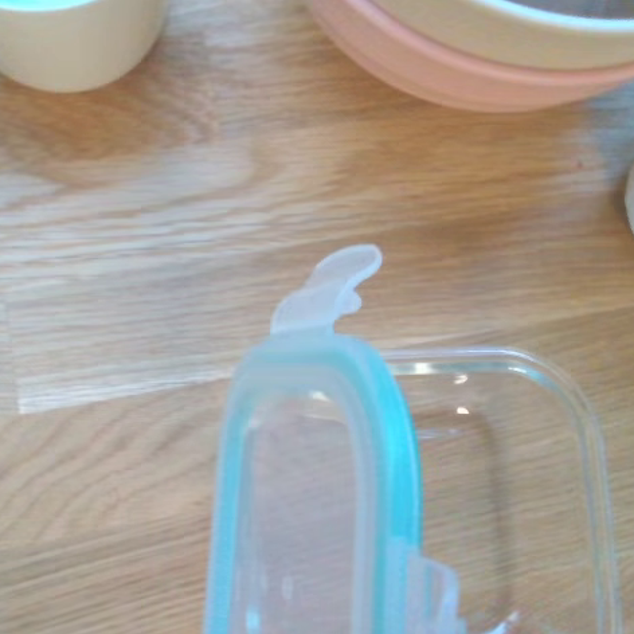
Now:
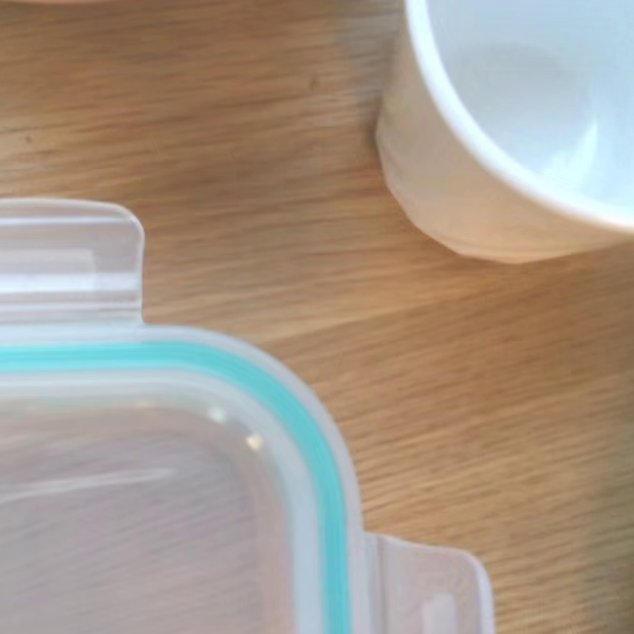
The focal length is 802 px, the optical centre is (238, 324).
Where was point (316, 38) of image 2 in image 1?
[580, 136]
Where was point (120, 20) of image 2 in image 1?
[459, 118]
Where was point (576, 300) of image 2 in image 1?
out of view
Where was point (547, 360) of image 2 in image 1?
out of view
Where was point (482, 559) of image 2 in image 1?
out of view
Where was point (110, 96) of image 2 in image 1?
[453, 163]
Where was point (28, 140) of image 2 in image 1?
[402, 188]
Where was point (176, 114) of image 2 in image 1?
[494, 177]
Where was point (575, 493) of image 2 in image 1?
out of view
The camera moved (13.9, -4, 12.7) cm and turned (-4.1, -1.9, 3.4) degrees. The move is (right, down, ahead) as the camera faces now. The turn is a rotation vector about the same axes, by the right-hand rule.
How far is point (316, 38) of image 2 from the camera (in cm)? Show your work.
In image 1: (580, 136)
Lens distortion: small
Without the rotation = (580, 136) rotated by (4.1, 1.9, -3.4) degrees = (605, 49)
Shift in x = 605 - 316 = 289 px
Pixels from centre = 605 - 238 = 367 px
Depth = (focal length · move right - pixels from centre · move ahead) / shift = (802 · 13.9 - 367 · 12.7) / 289 = (11147.8 - 4660.9) / 289 = 6486.9 / 289 = 22.4 cm
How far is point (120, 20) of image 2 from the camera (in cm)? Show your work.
In image 1: (459, 118)
Lens distortion: small
Without the rotation = (459, 118) rotated by (4.1, 1.9, -3.4) degrees = (478, 39)
Shift in x = 478 - 120 = 358 px
Pixels from centre = 478 - 238 = 240 px
Depth = (focal length · move right - pixels from centre · move ahead) / shift = (802 · 13.9 - 240 · 12.7) / 358 = (11147.8 - 3048) / 358 = 8099.8 / 358 = 22.6 cm
